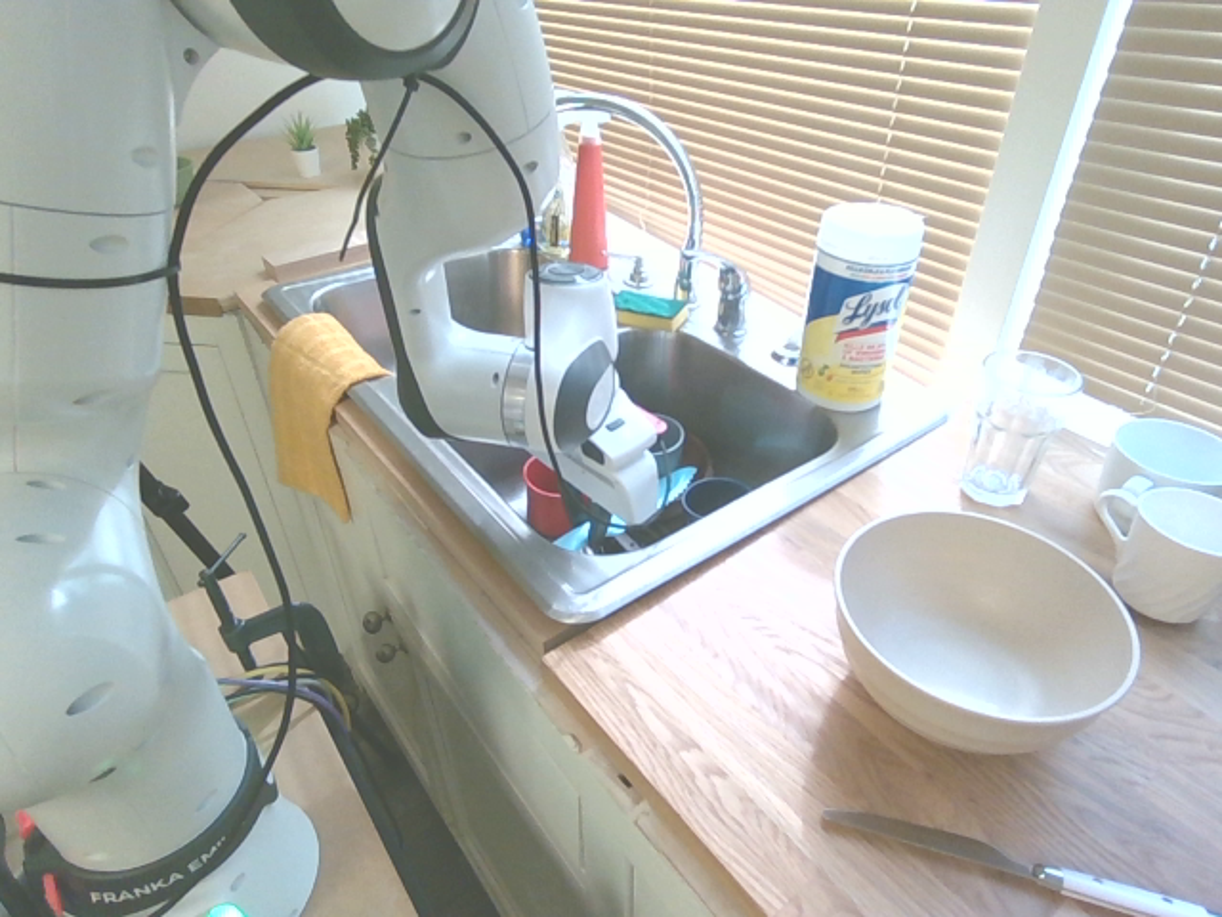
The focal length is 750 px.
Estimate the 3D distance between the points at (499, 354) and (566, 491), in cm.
26.8
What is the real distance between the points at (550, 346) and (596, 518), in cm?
27.7
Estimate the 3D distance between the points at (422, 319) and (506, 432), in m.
0.12
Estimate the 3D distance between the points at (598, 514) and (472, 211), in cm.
44.5
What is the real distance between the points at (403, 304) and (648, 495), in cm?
30.2
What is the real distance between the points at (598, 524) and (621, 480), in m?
0.15
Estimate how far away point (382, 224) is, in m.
0.51
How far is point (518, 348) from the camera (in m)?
0.63
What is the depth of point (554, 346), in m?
0.63
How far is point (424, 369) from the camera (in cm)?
64.3
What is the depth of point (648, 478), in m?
0.74
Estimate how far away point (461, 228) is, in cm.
47.7
